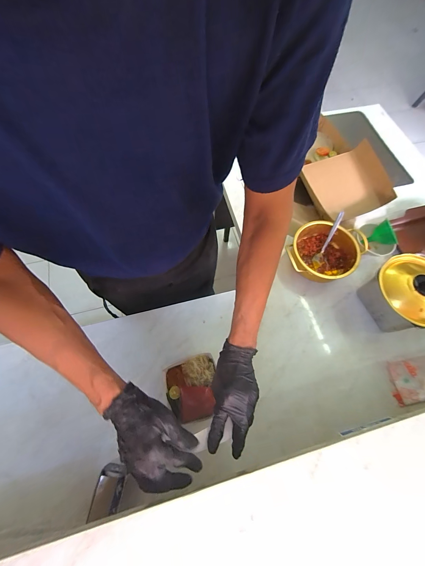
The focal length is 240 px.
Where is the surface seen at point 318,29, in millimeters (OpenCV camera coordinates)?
(80, -191, 181)

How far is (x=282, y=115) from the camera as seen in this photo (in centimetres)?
23.8

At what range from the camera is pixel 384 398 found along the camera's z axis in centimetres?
55.9

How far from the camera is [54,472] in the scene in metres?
0.50

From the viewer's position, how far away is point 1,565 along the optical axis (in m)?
0.29

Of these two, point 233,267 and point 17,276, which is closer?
point 17,276

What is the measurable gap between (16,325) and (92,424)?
34.5cm

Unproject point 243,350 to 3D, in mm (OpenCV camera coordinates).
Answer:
(55, 120, 424)

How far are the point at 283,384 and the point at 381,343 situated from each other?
27.2 centimetres

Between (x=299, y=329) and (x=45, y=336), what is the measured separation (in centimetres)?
54.8

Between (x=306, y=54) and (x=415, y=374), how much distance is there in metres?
0.70

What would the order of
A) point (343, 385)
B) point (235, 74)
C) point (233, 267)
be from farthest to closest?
point (233, 267) > point (343, 385) > point (235, 74)

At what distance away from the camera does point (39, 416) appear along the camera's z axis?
53.8cm

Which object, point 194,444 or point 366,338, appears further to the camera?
point 366,338

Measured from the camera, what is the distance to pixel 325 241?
699mm

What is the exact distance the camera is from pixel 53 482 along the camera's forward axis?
1.619 feet

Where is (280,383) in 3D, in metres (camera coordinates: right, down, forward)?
(0.163, 0.243, 0.581)

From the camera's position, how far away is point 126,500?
44.1 centimetres

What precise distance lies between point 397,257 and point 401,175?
0.42 metres

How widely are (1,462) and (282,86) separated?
796mm

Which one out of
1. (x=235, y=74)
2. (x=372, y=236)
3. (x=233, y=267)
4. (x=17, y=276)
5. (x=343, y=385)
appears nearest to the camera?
(x=235, y=74)

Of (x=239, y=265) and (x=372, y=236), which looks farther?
(x=372, y=236)

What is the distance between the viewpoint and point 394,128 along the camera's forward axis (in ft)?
3.33
